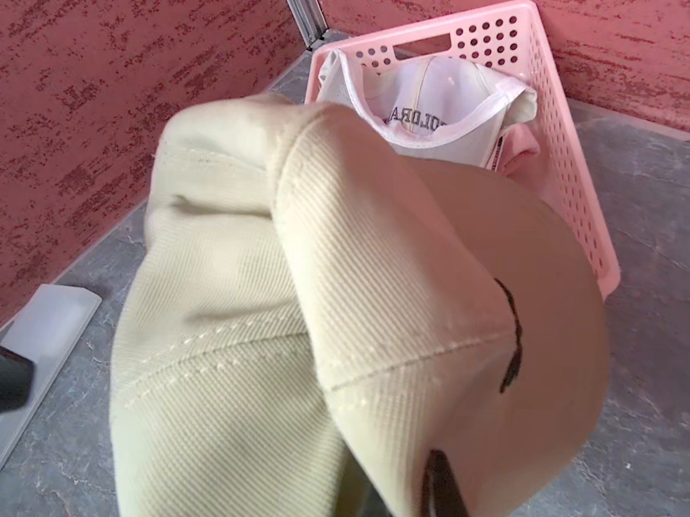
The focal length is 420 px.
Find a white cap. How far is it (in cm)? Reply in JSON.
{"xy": [439, 114], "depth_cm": 44.0}
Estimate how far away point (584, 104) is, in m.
0.479
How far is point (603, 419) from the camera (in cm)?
30.2
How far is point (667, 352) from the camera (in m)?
0.316
